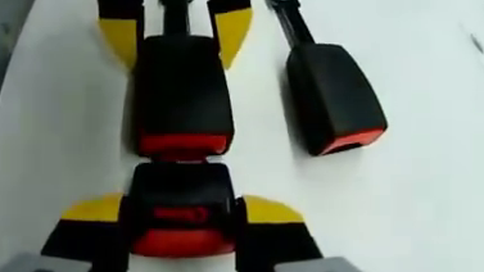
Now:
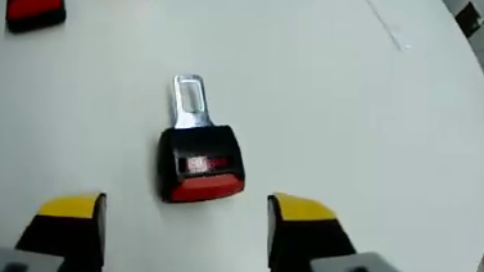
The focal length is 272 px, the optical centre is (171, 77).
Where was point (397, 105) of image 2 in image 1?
out of view
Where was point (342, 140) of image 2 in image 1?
out of view
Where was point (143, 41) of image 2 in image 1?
out of view
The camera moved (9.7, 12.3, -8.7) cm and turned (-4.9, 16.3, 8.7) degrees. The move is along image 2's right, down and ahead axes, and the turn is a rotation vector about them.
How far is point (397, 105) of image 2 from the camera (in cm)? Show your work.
Same point in image 1: out of view, so can't triangulate
Estimated depth: about 24.6 cm
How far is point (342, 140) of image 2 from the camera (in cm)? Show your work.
Same point in image 1: out of view, so can't triangulate
Estimated depth: about 20.9 cm
